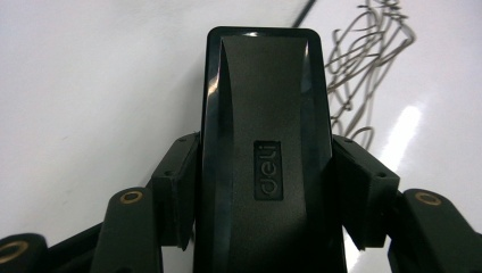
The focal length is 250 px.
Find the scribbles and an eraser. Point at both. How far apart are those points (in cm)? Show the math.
Scribbles: pixel (364, 68), depth ≈ 13.5 cm
Eraser: pixel (264, 141), depth ≈ 8.0 cm
Offset across the image ≈ 7.2 cm
Depth offset = 13.5 − 8.0 = 5.5 cm
Total distance = √(offset across the image² + depth offset²) = √(7.2² + 5.5²) = 9.1 cm
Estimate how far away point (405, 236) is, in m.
0.058
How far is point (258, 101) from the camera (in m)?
0.084
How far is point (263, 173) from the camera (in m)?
0.076
